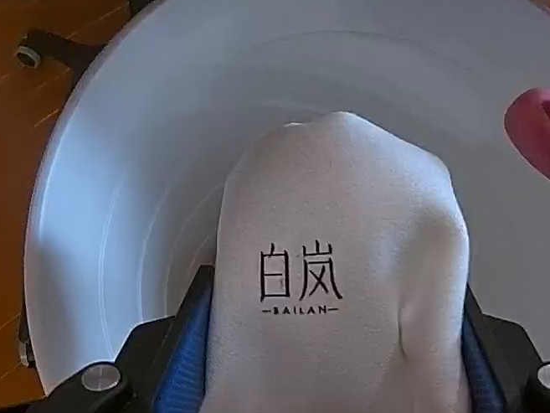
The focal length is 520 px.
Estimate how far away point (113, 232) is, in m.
0.170
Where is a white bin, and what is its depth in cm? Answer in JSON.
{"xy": [95, 148], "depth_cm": 16.3}
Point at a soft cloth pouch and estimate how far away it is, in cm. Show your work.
Pixel: (342, 282)
Opposite edges: (215, 268), (465, 286)
Size in pixels = √((465 - 215)² + (286 - 268)²) = 251 px
Actual size ≈ 4.9 cm
Depth = focal length × actual size / size in pixels = 520 × 4.9 / 251 = 10.2 cm
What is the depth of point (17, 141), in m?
0.794
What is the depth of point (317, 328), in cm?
9.1
